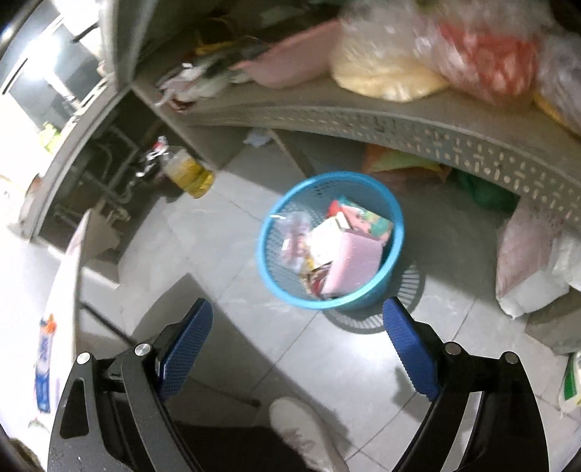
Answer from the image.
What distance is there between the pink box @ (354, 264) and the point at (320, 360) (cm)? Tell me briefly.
The 3D distance between the pink box @ (354, 264) and the point at (320, 360) comes to 25.9cm.
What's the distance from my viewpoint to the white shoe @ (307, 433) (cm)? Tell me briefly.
The depth of the white shoe @ (307, 433) is 33.9cm.
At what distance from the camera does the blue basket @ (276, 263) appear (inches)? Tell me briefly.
The z-distance from the camera to the blue basket @ (276, 263) is 17.1in.
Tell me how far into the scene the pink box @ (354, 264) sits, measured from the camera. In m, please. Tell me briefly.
The camera sees the pink box @ (354, 264) at a depth of 0.363m.
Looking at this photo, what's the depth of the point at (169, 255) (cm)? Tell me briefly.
Looking through the camera, the point at (169, 255) is about 98.3cm away.
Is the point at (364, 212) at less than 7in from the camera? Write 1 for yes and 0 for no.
0
